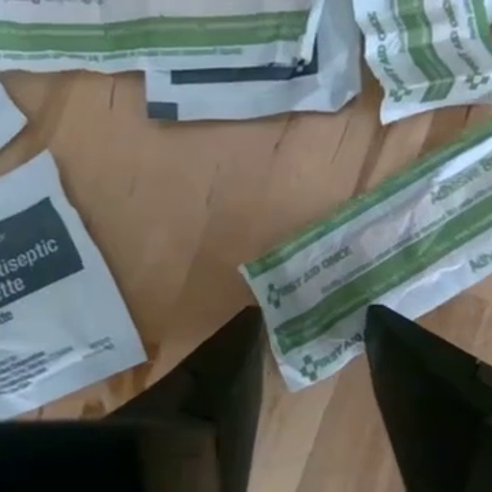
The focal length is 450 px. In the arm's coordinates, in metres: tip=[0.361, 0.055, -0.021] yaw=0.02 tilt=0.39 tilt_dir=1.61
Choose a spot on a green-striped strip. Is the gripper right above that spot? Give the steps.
Green-striped strip: pixel (424, 243)
Spot straight below the gripper: (321, 321)
Error right in the image ≈ 0.020 m
Error up in the image ≈ 0.019 m
Image right, in the arm's axes = (cos(yaw), sin(yaw)) = (cos(0.02), sin(0.02)) = (1.000, 0.020)
Image up, in the arm's axes = (-sin(yaw), cos(yaw)) = (-0.020, 1.000)
Move = error right × image right + error up × image up = 0.020 × (1.000, 0.020) + 0.019 × (-0.020, 1.000) = (0.020, 0.019) m
Goal = tip + move = (0.361, 0.055) + (0.020, 0.019) = (0.381, 0.074) m
Length of the move = √(0.020² + 0.019²) = 0.028 m
Lined up (within 0.02 m)? 0.028 ≥ 0.02, so no
